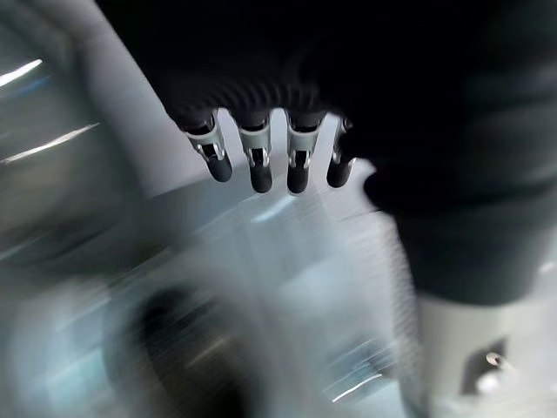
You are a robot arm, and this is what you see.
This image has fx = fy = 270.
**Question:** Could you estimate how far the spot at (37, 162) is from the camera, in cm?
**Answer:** 28.8 centimeters.

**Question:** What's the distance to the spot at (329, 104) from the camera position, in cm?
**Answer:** 6.7 centimeters.

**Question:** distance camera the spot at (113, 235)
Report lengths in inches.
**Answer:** 13.2 inches.

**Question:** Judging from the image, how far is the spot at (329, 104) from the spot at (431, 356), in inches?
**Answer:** 7.8 inches.

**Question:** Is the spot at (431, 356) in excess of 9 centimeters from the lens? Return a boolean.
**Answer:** True

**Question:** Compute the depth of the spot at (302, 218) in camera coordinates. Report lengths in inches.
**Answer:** 13.2 inches.

